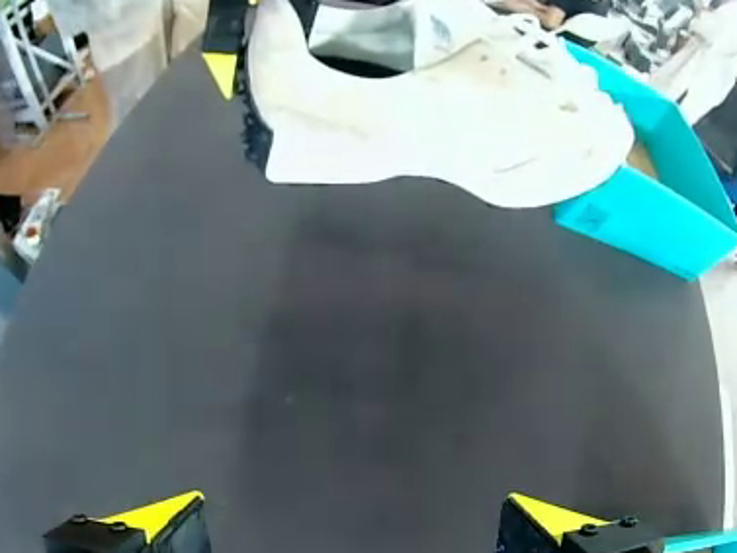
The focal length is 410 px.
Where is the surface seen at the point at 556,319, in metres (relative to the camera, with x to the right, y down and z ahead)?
(0.223, 0.044, 0.453)

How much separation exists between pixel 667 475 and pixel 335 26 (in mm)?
581

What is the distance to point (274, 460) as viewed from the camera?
12.83 inches

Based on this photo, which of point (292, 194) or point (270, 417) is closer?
point (270, 417)

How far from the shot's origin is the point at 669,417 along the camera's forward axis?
16.37 inches

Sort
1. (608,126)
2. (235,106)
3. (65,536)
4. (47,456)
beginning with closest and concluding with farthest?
(65,536), (608,126), (47,456), (235,106)

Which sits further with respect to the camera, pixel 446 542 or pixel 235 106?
pixel 235 106

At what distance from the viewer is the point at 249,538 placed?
0.29 metres

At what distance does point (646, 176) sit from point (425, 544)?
0.49 meters

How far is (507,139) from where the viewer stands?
0.23 meters

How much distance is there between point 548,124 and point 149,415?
0.39 meters

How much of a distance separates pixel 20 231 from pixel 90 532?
1186 mm

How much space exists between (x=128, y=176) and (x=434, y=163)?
1.358 ft

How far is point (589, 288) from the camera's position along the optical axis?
0.49 m

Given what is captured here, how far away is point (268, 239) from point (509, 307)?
0.28m

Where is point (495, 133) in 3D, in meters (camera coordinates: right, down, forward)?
(0.075, -0.087, 0.228)

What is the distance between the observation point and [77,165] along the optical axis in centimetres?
141.1

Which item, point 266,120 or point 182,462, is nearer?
point 266,120

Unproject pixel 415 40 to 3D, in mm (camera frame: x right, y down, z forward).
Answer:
(28, -142, 214)

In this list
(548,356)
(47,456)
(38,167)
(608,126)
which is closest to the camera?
(608,126)

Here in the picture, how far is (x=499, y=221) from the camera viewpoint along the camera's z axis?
1.683ft

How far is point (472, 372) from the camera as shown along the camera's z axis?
0.40 meters

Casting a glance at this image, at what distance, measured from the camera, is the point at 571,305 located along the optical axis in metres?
0.47
